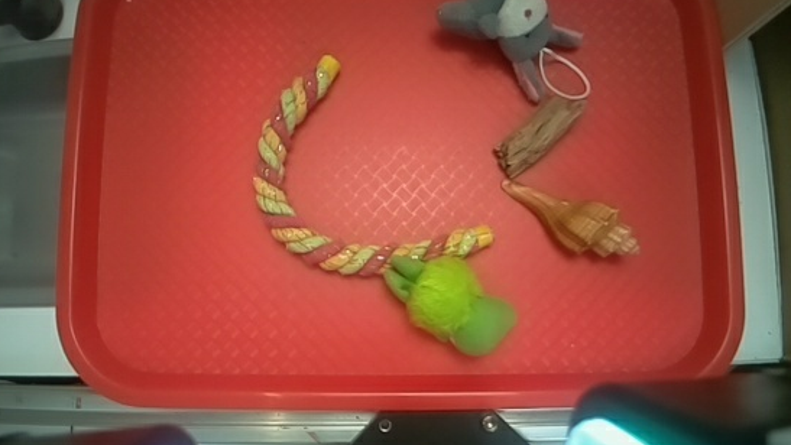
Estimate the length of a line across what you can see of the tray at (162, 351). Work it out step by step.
Actual span ≈ 41.4 cm
Opposite edges: (64, 172), (732, 172)
Span in pixels = 732 − 64 = 668 px
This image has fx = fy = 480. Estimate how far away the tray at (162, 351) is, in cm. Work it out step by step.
Distance from the camera = focal length × actual span / span in pixels = 480 × 41.4 / 668 = 29.7 cm
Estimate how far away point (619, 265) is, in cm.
29.2
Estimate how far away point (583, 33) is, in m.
0.300
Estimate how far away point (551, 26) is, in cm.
28.0
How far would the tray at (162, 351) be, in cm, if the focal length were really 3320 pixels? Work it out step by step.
Distance from the camera = focal length × actual span / span in pixels = 3320 × 41.4 / 668 = 205.8 cm
